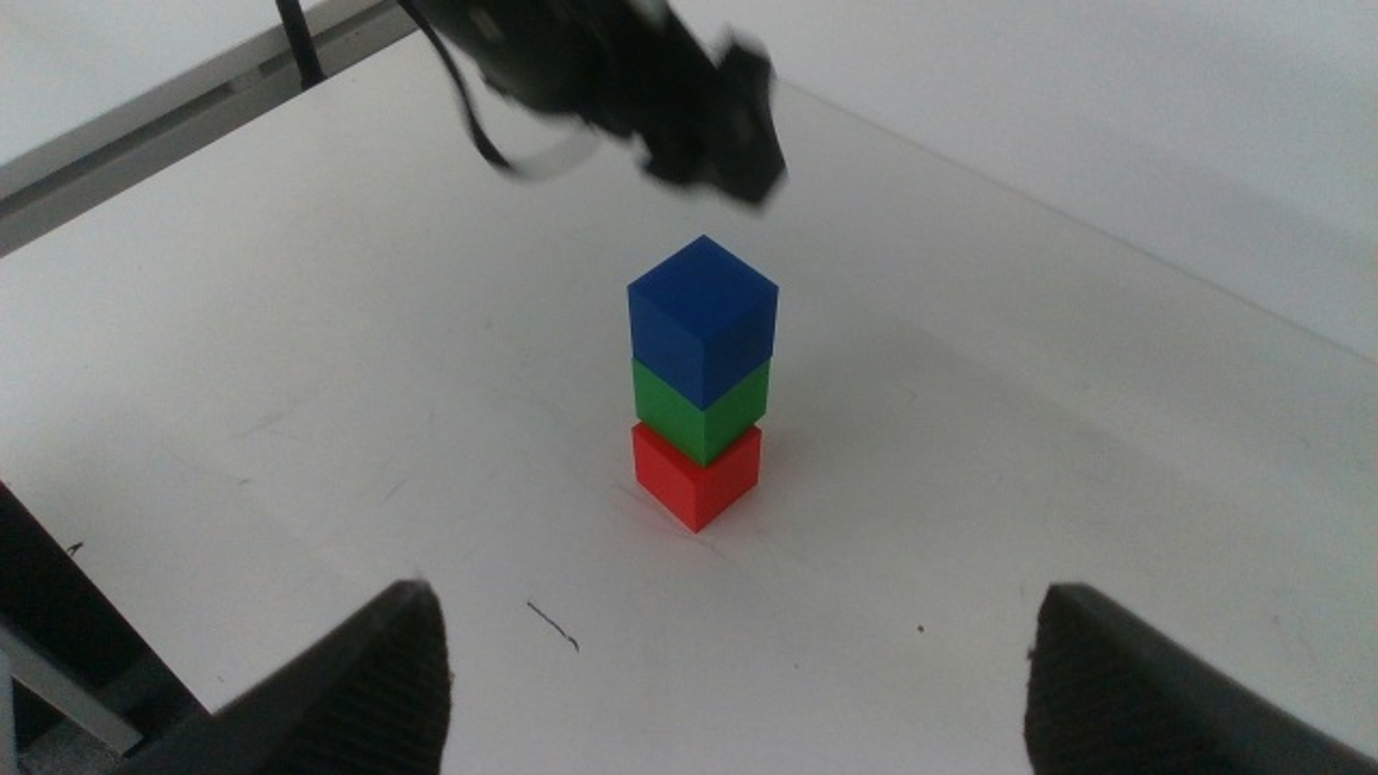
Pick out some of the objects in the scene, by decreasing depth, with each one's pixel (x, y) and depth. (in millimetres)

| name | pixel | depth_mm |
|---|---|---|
| red cube | [694, 494] | 508 |
| green cube | [702, 435] | 478 |
| blue cube | [702, 319] | 430 |

